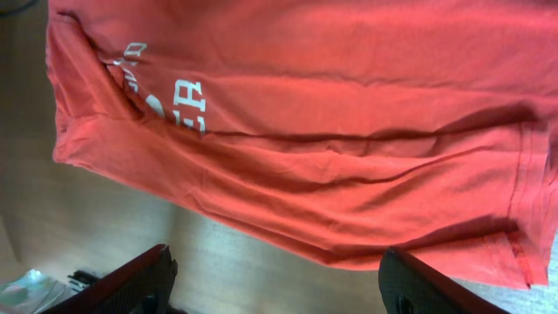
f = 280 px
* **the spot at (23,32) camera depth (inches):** 19.9
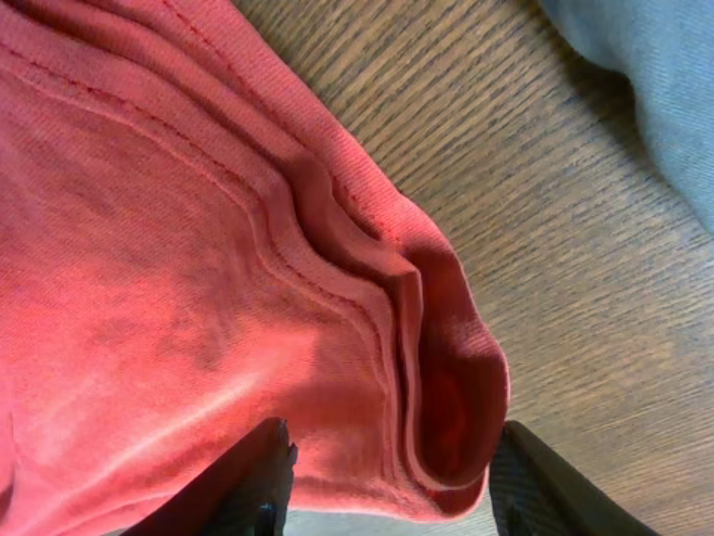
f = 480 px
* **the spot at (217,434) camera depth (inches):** 6.3
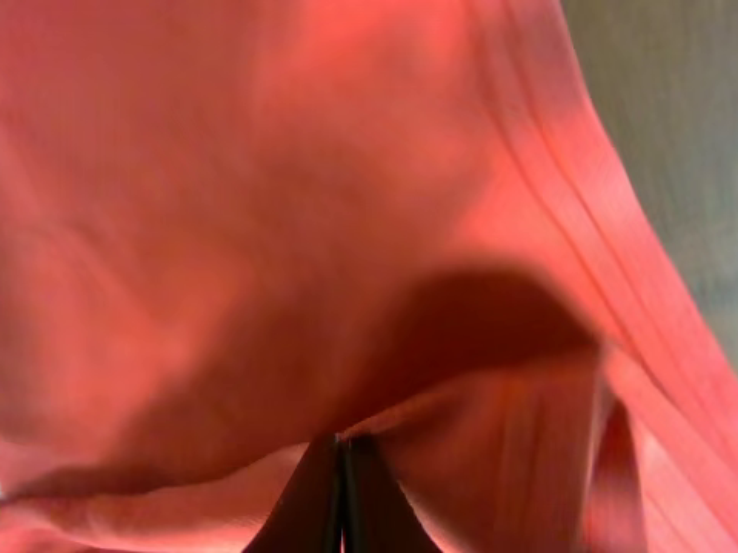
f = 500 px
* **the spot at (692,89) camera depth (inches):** 3.8
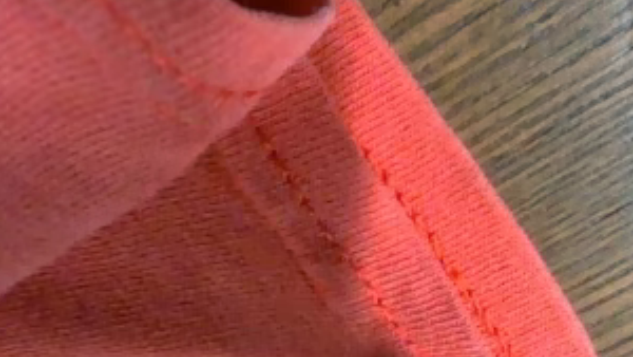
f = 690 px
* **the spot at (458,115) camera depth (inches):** 2.9
